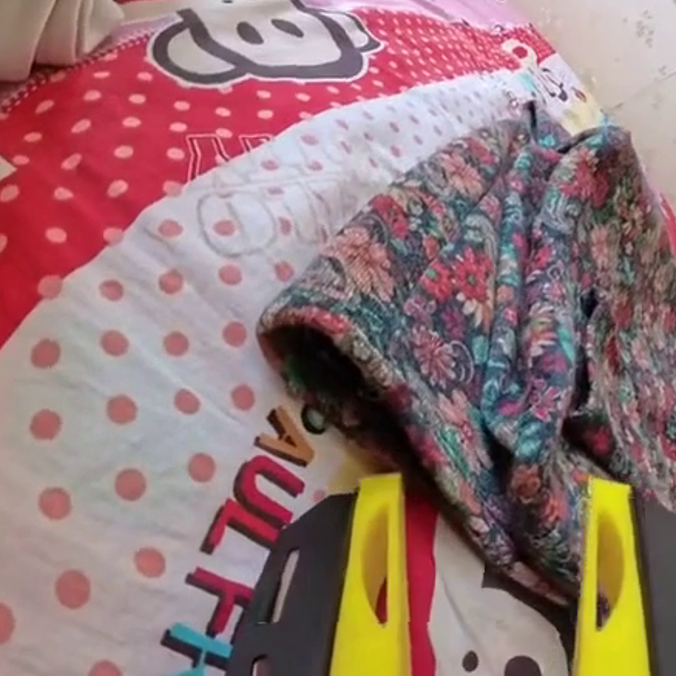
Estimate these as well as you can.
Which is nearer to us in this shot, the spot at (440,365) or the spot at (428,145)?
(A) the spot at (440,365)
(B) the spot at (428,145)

A

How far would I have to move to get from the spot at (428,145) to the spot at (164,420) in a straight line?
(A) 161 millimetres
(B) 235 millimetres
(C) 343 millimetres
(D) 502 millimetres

B

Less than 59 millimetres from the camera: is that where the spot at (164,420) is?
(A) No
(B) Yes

A

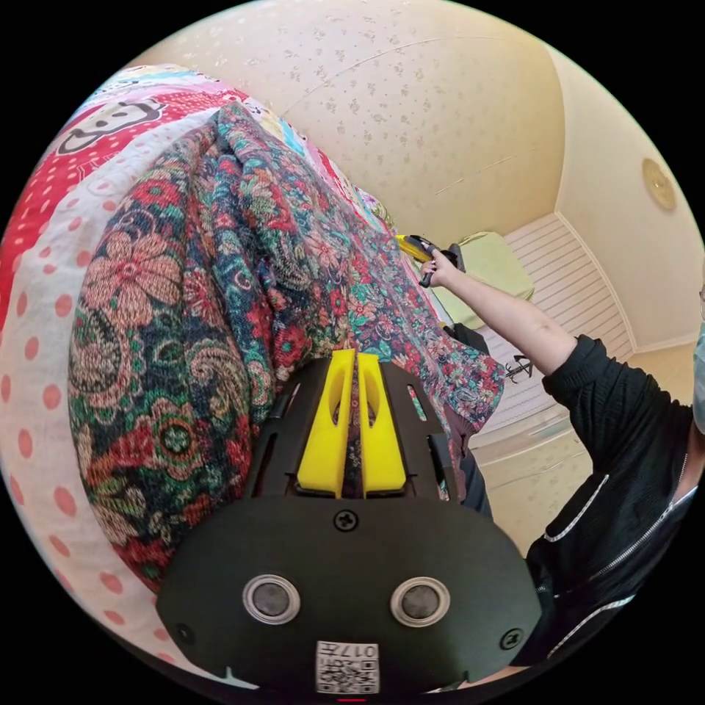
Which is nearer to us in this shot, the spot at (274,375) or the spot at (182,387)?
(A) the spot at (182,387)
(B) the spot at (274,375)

A

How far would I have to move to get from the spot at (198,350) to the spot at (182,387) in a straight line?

18 millimetres.

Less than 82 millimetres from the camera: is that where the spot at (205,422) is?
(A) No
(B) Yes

B

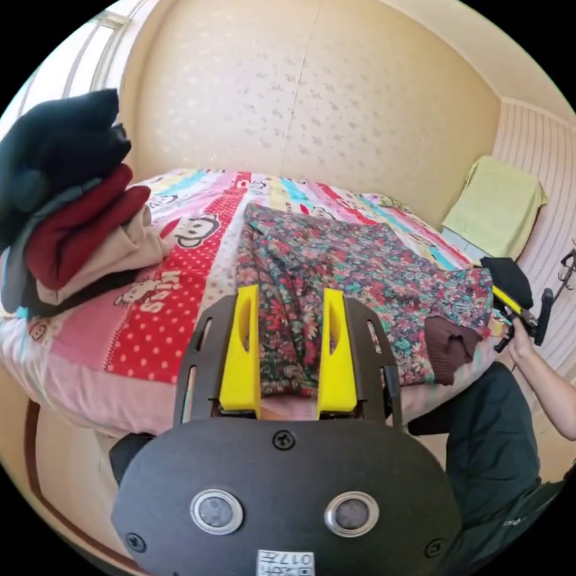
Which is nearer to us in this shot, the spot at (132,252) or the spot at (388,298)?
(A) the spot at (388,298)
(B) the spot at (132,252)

B

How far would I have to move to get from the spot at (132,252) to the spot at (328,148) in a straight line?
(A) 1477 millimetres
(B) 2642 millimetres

A

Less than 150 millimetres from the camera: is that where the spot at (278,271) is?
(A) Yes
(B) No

B

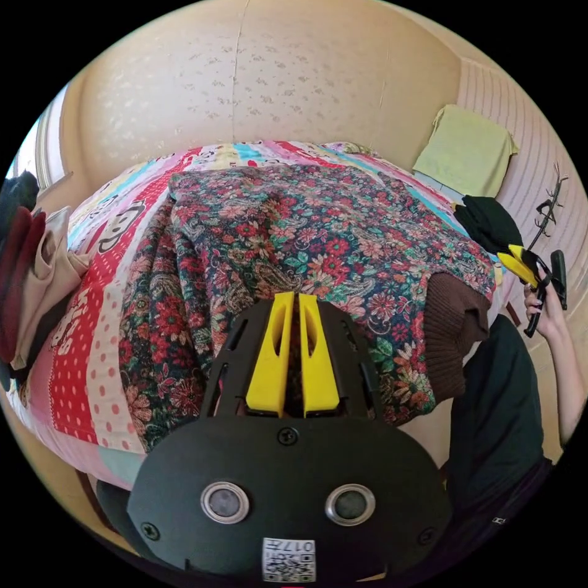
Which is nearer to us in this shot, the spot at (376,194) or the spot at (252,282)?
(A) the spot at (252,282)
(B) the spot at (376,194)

A

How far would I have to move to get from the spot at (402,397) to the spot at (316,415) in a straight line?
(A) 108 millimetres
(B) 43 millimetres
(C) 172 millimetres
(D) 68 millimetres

A

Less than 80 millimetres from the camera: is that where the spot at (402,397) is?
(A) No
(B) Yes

A

